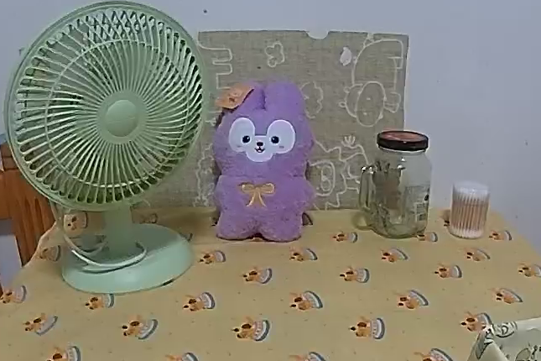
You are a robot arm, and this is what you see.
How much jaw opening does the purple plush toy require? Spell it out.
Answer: twelve centimetres
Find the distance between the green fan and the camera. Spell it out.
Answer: forty-five centimetres
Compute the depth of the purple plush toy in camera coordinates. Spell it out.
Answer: sixty-eight centimetres
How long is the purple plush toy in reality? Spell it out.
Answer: twenty-two centimetres
